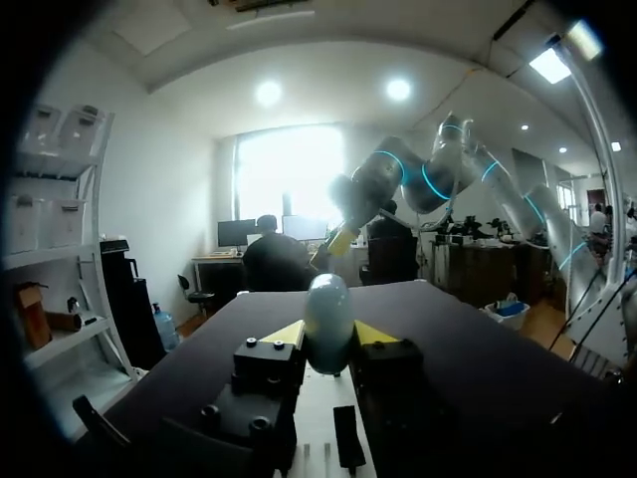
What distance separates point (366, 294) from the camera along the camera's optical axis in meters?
0.640

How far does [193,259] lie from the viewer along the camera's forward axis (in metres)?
2.085

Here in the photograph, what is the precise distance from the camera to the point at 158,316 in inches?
47.63

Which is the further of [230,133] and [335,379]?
[230,133]

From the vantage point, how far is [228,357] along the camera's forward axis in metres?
0.306

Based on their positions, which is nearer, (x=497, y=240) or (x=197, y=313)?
(x=497, y=240)

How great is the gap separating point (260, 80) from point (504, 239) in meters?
2.837

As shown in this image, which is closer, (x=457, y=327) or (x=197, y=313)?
(x=457, y=327)

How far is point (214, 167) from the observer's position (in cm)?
274.8

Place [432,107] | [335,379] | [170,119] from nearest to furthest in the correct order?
[335,379] < [170,119] < [432,107]

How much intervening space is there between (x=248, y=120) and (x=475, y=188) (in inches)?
135.19

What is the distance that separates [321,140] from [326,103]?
2.095 ft

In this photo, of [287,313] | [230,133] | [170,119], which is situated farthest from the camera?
[230,133]

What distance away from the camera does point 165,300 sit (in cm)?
165.2

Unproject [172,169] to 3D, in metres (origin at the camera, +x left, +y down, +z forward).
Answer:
(1.789, -0.852, 1.817)

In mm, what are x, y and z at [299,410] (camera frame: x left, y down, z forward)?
(34, 195, 186)

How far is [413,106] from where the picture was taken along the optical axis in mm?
2189

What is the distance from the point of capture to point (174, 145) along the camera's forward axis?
5.848ft

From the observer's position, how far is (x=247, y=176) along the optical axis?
285.4 centimetres

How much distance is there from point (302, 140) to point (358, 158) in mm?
866

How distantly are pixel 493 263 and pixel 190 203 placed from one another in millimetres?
3285

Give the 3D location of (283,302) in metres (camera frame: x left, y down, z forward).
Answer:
(0.136, 0.179, 0.613)

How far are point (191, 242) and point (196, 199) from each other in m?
0.578
